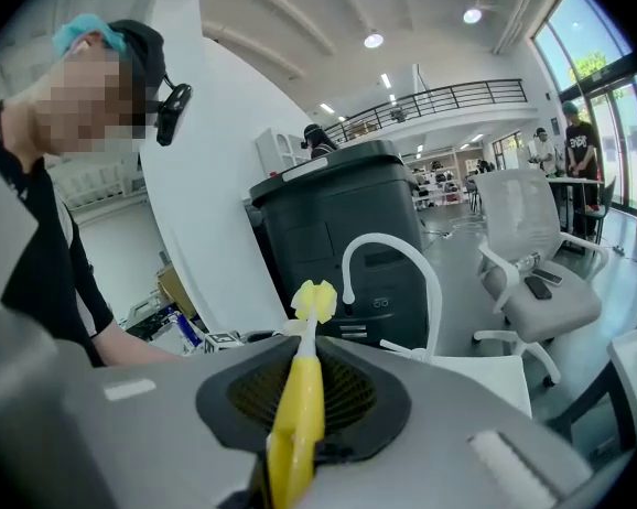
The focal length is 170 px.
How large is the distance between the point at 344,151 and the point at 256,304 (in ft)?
1.696

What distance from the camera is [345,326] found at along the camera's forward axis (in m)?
0.598

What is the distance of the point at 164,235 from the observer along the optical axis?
40.8 centimetres

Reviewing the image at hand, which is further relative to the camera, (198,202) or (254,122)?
(254,122)

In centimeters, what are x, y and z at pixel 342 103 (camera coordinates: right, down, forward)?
(80.1, -474.8, 412.9)

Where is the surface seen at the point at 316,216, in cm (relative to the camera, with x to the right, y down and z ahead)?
(-0.5, -11.5, 49.3)

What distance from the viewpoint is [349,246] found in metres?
0.305

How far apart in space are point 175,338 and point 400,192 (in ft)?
4.236

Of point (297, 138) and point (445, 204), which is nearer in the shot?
point (297, 138)

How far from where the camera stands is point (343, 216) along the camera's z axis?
473mm

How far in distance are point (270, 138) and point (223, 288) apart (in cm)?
180.3

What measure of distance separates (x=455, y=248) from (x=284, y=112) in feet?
10.626

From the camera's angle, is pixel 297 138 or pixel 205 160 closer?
pixel 205 160

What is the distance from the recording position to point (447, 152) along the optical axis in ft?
12.149

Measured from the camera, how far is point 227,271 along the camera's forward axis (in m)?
0.444

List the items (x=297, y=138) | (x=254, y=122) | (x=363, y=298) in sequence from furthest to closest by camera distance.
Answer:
(x=297, y=138) > (x=254, y=122) > (x=363, y=298)

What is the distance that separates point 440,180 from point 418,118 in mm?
1890

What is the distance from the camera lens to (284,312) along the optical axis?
62.4 centimetres

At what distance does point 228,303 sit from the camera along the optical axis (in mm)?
435

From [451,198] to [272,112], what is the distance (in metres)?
4.893

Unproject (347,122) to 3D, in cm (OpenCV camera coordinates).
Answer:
(100.6, -432.7, 460.6)

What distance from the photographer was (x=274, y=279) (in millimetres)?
670

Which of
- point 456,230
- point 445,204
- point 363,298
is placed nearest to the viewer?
point 363,298
